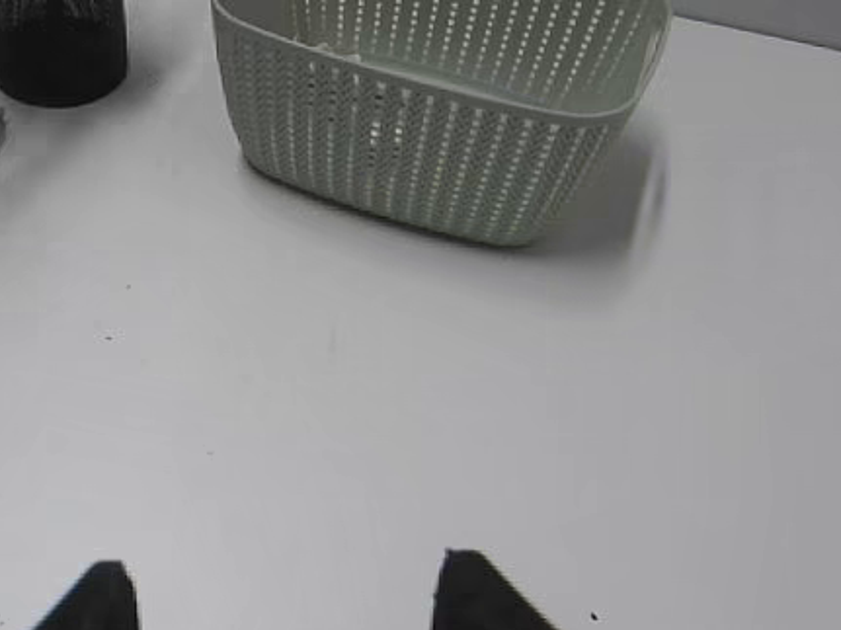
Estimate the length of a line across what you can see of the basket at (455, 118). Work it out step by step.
Physical size ≈ 18.7 cm
Edges: (233, 122), (625, 122)
Apparent size = 625 - 233 = 392 px
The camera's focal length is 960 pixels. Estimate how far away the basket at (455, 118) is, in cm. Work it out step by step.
Distance = focal length × physical size / apparent size = 960 × 18.7 / 392 = 45.8 cm
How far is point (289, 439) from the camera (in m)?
0.409
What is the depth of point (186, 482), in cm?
39.4
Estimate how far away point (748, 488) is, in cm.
40.8
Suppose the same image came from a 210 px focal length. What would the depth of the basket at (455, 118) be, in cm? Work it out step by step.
Distance = focal length × physical size / apparent size = 210 × 18.7 / 392 = 10.0 cm
